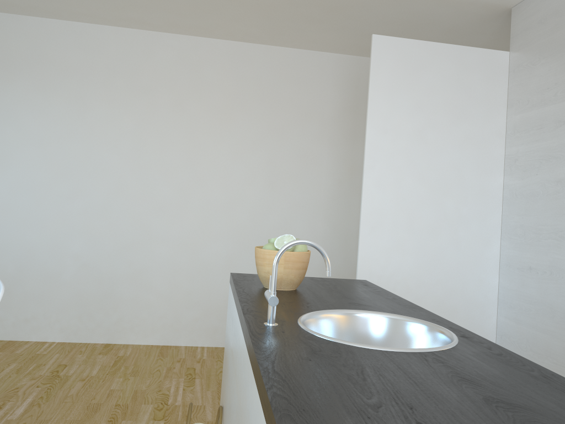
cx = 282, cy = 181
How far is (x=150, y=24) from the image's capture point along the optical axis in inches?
162

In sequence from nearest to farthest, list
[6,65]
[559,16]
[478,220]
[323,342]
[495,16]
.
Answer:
[323,342] < [559,16] < [478,220] < [495,16] < [6,65]

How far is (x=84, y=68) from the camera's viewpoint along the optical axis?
4180mm

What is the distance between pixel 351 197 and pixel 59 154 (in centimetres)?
257

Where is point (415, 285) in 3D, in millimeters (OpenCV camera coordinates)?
(846, 666, 3114)

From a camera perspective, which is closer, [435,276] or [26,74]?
[435,276]

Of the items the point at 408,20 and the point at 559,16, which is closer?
the point at 559,16

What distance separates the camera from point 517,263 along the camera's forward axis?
3020 mm

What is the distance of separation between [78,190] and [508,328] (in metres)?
3.42

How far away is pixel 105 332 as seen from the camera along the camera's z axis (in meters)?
4.11

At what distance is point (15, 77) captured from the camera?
4094mm

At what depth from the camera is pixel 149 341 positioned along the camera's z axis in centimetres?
416

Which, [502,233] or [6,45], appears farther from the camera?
[6,45]

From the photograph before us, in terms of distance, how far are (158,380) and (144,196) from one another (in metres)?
1.53

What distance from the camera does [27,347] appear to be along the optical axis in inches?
152

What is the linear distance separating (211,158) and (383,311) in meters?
3.03

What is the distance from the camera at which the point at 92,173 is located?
13.6 ft

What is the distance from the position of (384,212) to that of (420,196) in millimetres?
261

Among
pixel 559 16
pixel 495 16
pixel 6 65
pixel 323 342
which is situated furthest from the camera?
pixel 6 65

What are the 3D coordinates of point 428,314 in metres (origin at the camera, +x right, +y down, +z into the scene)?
(0.44, 0.40, 1.48)

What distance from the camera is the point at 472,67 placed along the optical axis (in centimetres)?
324

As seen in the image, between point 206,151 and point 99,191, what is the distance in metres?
0.96

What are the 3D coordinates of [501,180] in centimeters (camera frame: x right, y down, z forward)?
(145, 0, 323)
